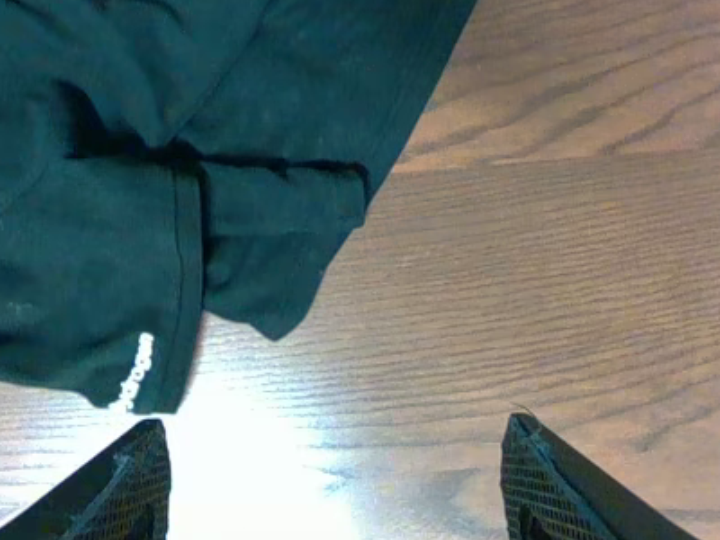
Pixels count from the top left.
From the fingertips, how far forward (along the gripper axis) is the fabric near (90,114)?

27.2 cm.

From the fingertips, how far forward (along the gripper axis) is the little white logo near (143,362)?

21.4 cm.

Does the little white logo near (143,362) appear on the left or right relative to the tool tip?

Left.

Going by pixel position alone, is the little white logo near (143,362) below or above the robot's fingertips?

Above.

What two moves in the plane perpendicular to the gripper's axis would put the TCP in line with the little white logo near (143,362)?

11.3 cm to the left, then 13.4 cm down.

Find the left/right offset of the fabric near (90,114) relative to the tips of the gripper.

14.3 cm to the left.

